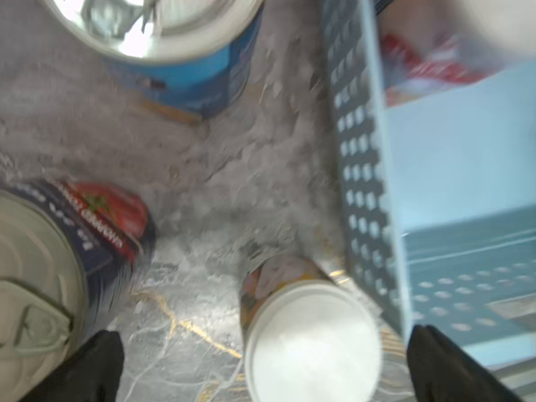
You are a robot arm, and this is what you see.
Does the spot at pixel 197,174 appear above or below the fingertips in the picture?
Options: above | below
above

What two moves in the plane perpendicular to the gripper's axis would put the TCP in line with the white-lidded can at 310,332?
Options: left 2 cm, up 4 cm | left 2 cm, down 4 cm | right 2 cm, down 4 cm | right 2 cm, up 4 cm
right 2 cm, down 4 cm

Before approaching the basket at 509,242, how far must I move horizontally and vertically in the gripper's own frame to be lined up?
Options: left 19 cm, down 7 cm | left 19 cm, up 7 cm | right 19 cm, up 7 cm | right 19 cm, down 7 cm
right 19 cm, down 7 cm

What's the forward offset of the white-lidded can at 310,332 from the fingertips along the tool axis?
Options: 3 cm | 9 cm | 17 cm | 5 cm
3 cm

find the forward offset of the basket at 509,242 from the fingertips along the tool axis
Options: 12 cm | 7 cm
12 cm

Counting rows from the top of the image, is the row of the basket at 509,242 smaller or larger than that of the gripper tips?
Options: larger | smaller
smaller

